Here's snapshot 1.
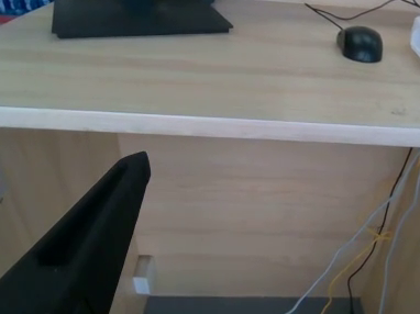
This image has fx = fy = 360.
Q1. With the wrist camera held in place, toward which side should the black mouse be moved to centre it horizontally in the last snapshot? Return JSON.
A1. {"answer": "left"}

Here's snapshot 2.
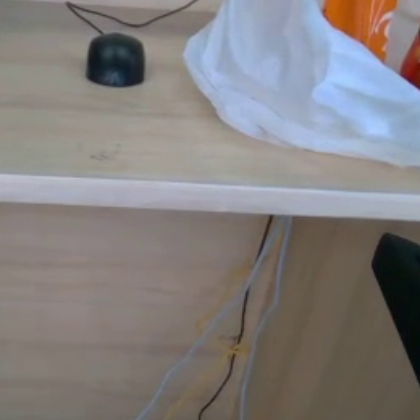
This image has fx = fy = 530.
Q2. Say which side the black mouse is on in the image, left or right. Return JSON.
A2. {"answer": "left"}

